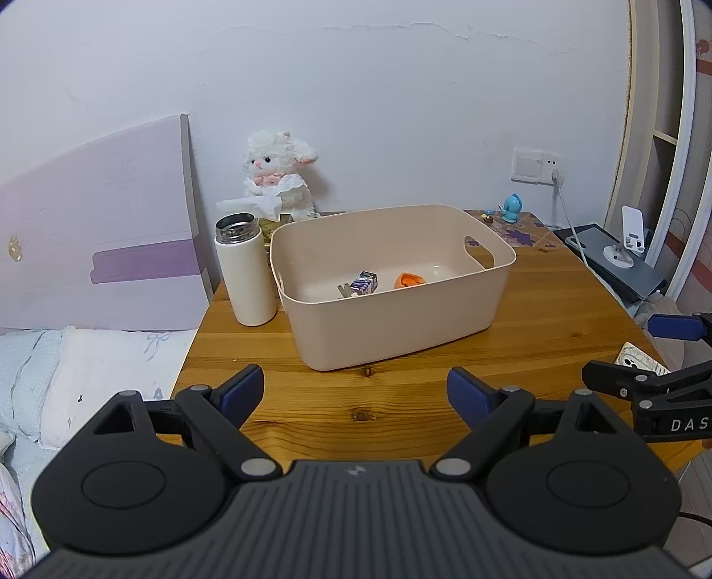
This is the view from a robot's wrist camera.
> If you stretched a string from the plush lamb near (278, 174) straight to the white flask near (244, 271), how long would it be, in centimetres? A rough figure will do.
About 29 centimetres apart.
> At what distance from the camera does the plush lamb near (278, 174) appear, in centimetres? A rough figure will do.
It's roughly 60 centimetres from the lens.
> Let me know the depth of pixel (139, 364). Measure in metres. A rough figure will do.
Depth: 0.68 metres.
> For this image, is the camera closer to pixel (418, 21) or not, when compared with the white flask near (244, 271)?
Nope
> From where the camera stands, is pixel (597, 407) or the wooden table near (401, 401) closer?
That would be pixel (597, 407).
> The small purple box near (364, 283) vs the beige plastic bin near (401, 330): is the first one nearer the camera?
Nope
